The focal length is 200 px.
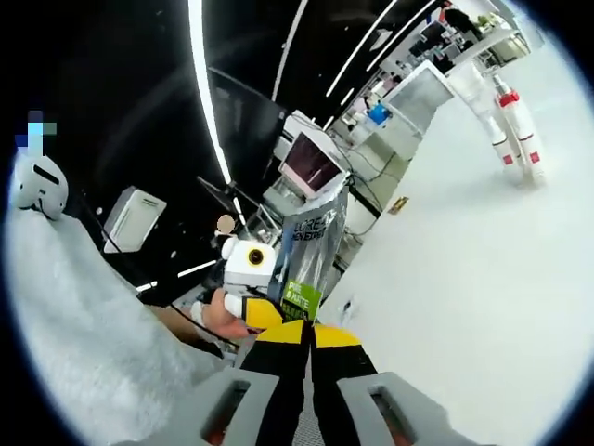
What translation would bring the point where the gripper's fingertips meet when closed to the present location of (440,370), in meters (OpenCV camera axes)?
(0.129, 0.092, 0.008)

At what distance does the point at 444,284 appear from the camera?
0.217 meters

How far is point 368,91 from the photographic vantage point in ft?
14.549

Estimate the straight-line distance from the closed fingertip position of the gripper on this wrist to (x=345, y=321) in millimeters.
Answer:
263

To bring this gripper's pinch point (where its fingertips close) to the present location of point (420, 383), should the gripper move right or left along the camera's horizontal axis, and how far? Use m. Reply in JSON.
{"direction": "right", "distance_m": 0.113}

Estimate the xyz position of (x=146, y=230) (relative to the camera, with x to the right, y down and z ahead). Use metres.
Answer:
(-2.449, -0.031, 2.194)

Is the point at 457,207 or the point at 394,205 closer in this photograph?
the point at 457,207

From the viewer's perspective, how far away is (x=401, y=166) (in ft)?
9.034

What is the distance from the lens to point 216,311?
270 mm

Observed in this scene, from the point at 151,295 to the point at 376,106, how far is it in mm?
6310

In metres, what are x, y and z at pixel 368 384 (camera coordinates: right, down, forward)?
(0.020, 0.051, 0.050)

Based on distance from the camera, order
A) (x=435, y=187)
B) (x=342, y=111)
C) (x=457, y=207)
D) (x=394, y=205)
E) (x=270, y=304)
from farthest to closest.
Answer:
(x=342, y=111), (x=394, y=205), (x=435, y=187), (x=457, y=207), (x=270, y=304)

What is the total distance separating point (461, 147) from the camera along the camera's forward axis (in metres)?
0.362

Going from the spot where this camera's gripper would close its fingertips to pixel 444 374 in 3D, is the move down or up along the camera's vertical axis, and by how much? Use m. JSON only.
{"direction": "down", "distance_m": 0.094}

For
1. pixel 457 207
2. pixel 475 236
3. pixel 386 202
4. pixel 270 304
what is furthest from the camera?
pixel 386 202

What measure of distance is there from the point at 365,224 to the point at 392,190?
943 mm

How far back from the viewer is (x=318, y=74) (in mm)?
3437

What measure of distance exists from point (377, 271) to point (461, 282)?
20.3cm

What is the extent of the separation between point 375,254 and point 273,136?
53.1cm

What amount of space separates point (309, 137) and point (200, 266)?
4.989 metres

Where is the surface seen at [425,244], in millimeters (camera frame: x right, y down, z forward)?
(208, 21, 307)

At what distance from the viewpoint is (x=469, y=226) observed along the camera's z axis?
0.233 m

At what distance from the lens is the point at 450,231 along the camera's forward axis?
0.875ft

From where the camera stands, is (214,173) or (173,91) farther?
(214,173)

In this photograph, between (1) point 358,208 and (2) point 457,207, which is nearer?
(2) point 457,207

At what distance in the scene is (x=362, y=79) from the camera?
431.0 cm

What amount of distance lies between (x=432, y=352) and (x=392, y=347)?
0.067 metres
